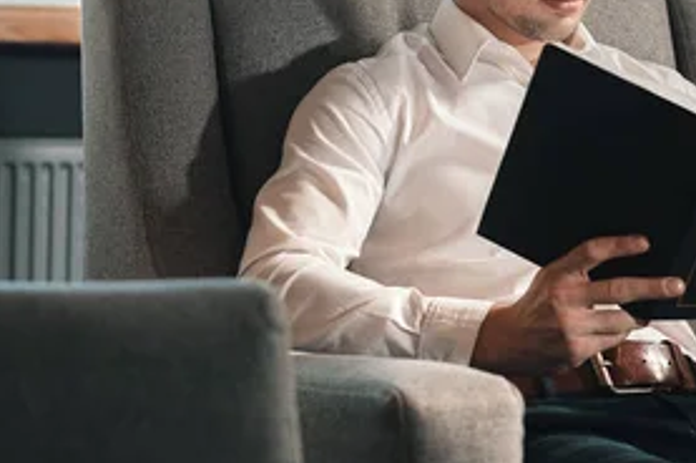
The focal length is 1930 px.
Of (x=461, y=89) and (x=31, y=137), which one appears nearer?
(x=461, y=89)

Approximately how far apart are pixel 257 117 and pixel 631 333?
456 mm

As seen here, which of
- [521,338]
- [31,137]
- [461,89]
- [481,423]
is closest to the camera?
[481,423]

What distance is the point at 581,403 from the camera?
1.77m

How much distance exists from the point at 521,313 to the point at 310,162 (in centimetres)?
31

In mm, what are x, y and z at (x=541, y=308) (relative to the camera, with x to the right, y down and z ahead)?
(167, 66, 1673)

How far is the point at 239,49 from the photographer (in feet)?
6.66

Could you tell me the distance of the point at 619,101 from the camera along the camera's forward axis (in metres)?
1.59

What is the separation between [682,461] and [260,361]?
2.59 feet

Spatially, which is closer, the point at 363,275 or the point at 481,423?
the point at 481,423

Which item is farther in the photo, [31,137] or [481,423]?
[31,137]

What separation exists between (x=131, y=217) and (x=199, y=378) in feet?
2.91

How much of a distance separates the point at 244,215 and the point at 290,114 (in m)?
0.12

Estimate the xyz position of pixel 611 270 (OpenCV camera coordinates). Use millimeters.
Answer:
(227, 34, 1675)

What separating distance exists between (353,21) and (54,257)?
1.08 metres

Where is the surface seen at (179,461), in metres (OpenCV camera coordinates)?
(-0.09, 0.12, 1.04)

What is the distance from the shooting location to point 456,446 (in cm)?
139

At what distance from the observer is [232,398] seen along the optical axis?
1.06 m

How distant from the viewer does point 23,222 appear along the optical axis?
3009 mm

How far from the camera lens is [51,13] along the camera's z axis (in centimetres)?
258

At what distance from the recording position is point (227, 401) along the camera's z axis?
1.05 meters

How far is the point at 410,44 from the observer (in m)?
2.07

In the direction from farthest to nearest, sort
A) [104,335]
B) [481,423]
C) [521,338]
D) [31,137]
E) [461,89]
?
1. [31,137]
2. [461,89]
3. [521,338]
4. [481,423]
5. [104,335]
